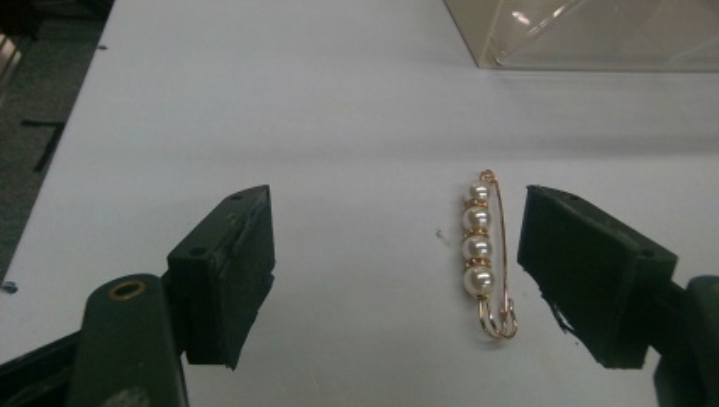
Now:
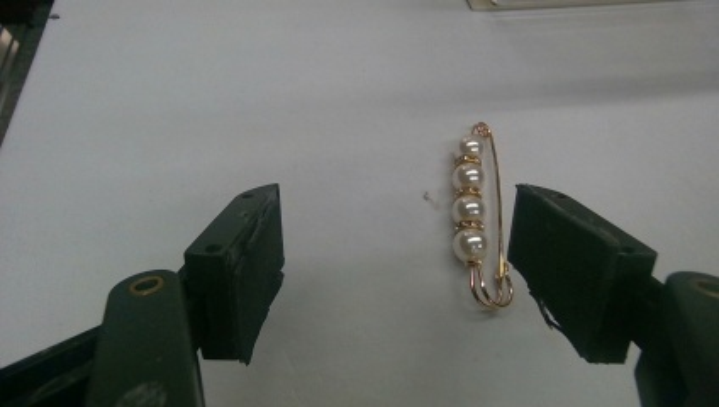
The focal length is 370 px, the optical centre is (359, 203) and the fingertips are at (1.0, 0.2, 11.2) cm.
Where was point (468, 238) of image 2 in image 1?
[478, 274]
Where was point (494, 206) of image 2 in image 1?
[499, 246]
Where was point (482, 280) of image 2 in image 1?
[490, 313]
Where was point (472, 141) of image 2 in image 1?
[481, 187]
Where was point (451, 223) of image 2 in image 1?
[462, 259]
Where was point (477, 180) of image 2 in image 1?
[485, 222]
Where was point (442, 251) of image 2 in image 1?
[453, 285]
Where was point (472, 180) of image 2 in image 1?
[481, 222]
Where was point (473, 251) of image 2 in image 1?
[482, 287]
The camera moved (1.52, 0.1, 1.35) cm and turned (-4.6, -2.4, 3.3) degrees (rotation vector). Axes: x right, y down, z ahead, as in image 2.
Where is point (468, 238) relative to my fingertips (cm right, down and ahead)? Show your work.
Match in image 1: (478, 274)
Lens distortion: small
With the camera's turn undone = (478, 274) rotated by (4.6, 2.4, -3.3) degrees = (497, 237)
Shift in x = 497 - 468 = 29 px
Pixels from centre = 497 - 359 = 138 px
Depth = (focal length * move right - pixels from centre * move ahead) / shift = (370 * 1.52 - 138 * 1.35) / 29 = (562.4 - 186.3) / 29 = 376.1 / 29 = 13.0 cm
Right of the camera = (x - centre x) * depth / focal length = (468 - 359) * 13.0 / 370 = 3.8 cm
Down from the camera = (y - centre y) * depth / focal length = (238 - 203) * 13.0 / 370 = 1.2 cm
From the fingertips = (right, down, depth) - fingertips = (3.8, 1.2, 13.0) - (1.0, 0.2, 11.2) = (2.8, 1.0, 1.8) cm
Would the fingertips close on that exact spot? maybe
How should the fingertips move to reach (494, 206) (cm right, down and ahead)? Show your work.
Match in image 1: (499, 246)
Lens distortion: small
With the camera's turn undone = (499, 246) rotated by (4.6, 2.4, -3.3) degrees = (518, 208)
Shift in x = 518 - 494 = 24 px
Pixels from centre = 518 - 359 = 159 px
Depth = (focal length * move right - pixels from centre * move ahead) / shift = (370 * 1.52 - 159 * 1.35) / 24 = (562.4 - 214.65) / 24 = 347.75 / 24 = 14.5 cm
Right of the camera = (x - centre x) * depth / focal length = (494 - 359) * 14.5 / 370 = 5.3 cm
Down from the camera = (y - centre y) * depth / focal length = (206 - 203) * 14.5 / 370 = 0.1 cm
From the fingertips = (right, down, depth) - fingertips = (5.3, 0.1, 14.5) - (1.0, 0.2, 11.2) = (4.3, -0.1, 3.3) cm
Would the fingertips close on that exact spot? no
